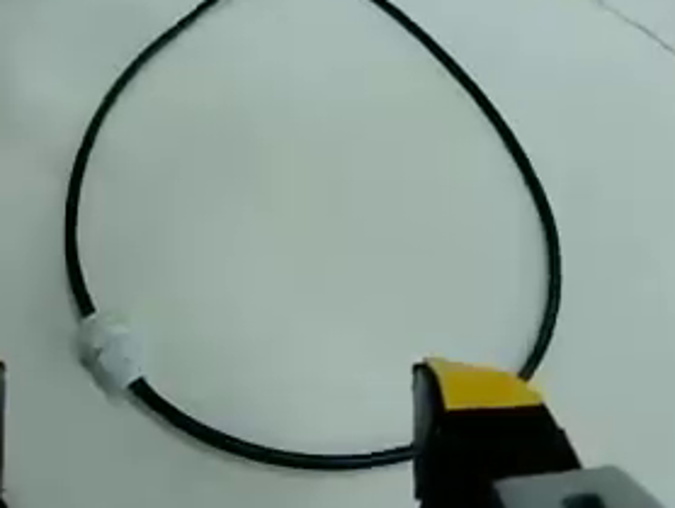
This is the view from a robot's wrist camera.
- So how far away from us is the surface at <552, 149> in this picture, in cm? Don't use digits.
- Thirty centimetres.
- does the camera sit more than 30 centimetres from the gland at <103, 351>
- Nope.
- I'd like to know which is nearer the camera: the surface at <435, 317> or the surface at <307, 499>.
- The surface at <307, 499>.
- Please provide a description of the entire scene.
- A thin black cable lies in a loop on a plain, pale surface, with a whitish fitting attached to it on the left side. At the lower right, a black and yellow gripper finger covers part of the cable. Another dark piece is just visible at the left edge of the image.
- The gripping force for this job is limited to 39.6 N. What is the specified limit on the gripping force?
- 39.6 N
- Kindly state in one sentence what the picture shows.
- The picture shows a looped black cable with a pale fitting on it, resting on a light surface beside a gripper finger.
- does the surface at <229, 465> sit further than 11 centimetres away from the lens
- Yep.
